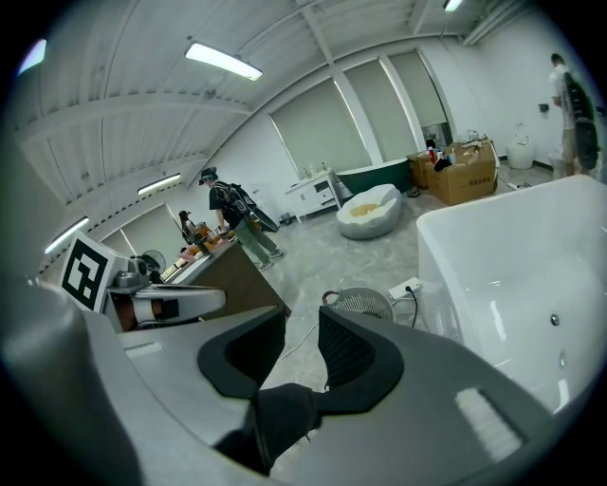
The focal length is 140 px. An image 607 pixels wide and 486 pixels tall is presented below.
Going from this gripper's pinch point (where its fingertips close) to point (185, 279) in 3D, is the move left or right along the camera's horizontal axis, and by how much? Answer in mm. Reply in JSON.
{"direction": "left", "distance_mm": 675}

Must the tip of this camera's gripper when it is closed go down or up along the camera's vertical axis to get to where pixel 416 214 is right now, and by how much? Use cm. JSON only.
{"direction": "up", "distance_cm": 33.5}

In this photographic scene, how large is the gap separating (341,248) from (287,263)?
73.7 cm

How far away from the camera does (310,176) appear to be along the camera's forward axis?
296.2 cm

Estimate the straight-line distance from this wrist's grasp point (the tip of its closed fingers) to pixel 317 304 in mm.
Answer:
1104

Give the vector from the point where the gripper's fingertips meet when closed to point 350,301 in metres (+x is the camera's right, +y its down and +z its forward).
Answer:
(0.265, 0.302, 0.647)

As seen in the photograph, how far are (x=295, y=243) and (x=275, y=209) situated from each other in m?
1.698

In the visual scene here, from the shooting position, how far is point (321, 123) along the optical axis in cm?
246.2

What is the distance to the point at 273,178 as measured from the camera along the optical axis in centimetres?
329.0

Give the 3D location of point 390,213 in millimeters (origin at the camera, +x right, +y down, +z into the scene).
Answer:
(877, -263, 1334)

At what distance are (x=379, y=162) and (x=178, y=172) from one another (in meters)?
5.319

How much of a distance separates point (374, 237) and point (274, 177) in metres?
2.739

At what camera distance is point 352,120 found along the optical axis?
227.1 cm

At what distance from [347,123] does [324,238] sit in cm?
236.4

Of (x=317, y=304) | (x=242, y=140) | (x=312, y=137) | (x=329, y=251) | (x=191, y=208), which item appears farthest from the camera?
(x=191, y=208)

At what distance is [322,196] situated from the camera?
8.716ft

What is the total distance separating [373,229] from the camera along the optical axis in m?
1.408

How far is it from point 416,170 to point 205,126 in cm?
406.2

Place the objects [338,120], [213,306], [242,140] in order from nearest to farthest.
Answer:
[213,306]
[338,120]
[242,140]

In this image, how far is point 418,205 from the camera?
62.61 inches

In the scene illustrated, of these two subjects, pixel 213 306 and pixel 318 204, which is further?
pixel 318 204

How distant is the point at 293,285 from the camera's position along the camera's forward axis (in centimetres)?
144.1

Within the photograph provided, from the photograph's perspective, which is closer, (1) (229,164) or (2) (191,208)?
(1) (229,164)

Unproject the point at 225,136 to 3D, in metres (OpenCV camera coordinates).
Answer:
(-1.960, -2.528, 2.822)

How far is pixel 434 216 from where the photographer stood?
18.64 inches

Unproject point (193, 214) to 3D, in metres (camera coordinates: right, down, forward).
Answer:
(-4.085, -0.902, 4.428)

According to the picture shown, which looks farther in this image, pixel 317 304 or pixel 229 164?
pixel 229 164
